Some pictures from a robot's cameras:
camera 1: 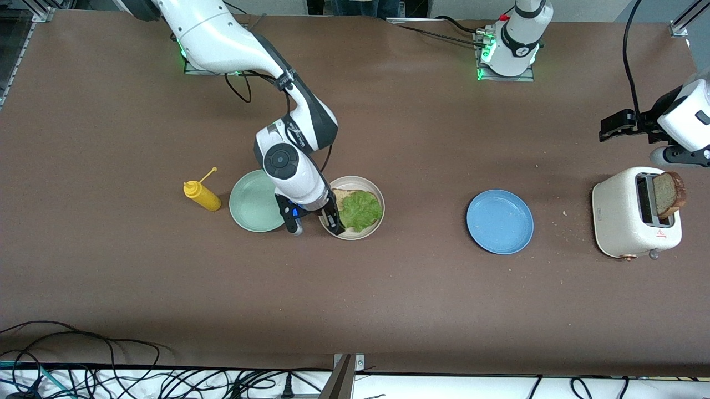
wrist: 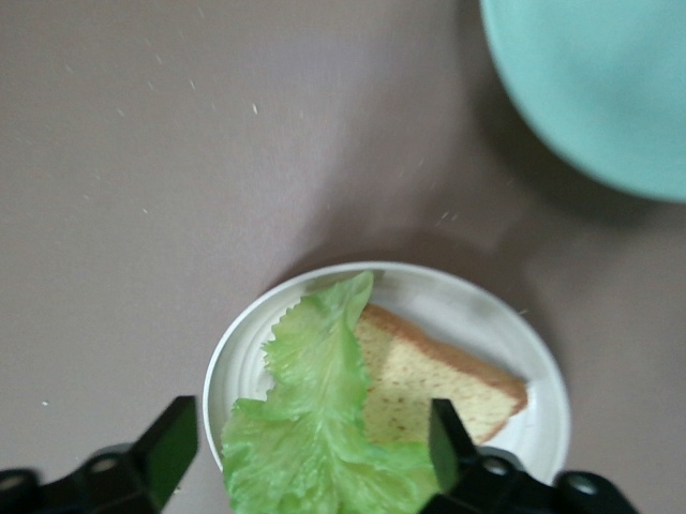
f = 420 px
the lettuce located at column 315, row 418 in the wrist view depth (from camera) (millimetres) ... 213
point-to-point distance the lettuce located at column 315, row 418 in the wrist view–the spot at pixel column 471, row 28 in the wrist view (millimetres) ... 202
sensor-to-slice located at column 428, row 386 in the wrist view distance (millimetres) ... 223
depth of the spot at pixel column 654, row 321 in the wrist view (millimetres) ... 219
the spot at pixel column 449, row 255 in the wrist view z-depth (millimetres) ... 222
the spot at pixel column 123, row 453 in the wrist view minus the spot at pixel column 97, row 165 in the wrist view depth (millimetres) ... -116
